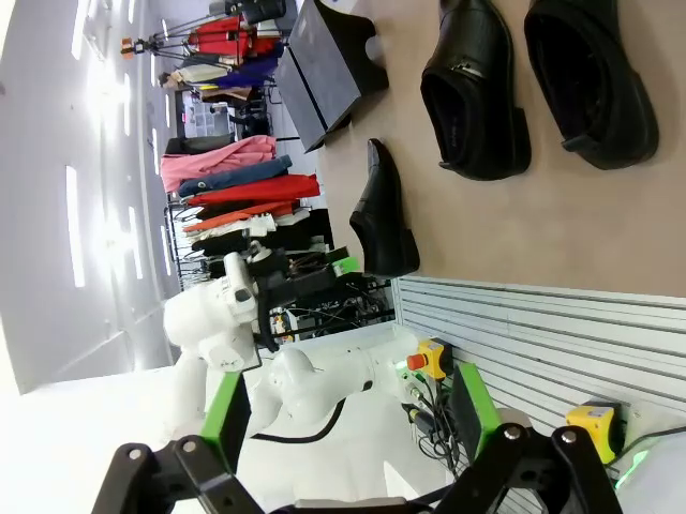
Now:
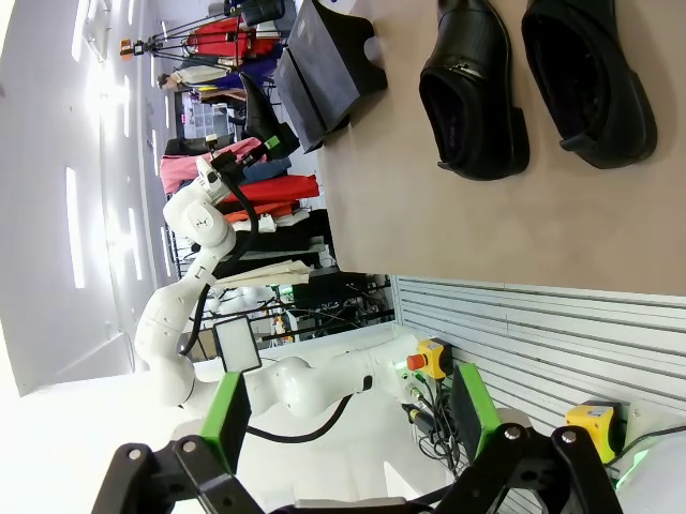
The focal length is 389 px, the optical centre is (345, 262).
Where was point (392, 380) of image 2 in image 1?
[392, 380]
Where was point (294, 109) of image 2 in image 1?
[295, 108]
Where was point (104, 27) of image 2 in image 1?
[105, 25]
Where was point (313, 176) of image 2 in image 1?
[314, 175]
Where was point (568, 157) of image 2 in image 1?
[570, 158]
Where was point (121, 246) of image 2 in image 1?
[121, 245]
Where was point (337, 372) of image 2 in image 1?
[337, 371]
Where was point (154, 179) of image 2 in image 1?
[155, 178]
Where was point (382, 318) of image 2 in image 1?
[382, 318]
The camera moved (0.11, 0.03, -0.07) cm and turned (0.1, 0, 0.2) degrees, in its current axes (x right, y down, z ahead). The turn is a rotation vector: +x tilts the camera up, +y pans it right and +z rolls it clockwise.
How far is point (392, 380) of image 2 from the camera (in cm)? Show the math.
Match in image 1: (392, 380)
Lens distortion: small
Without the rotation = (392, 380) rotated by (-0.1, 0, -0.2) degrees = (392, 381)
Parallax in y = 381 - 380 = 1 px, too small to triangulate
Depth by eye ~ 100.4 cm
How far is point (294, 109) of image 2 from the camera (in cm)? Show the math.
Match in image 1: (295, 108)
Lens distortion: too large to triangulate
Depth by eye ~ 98.6 cm
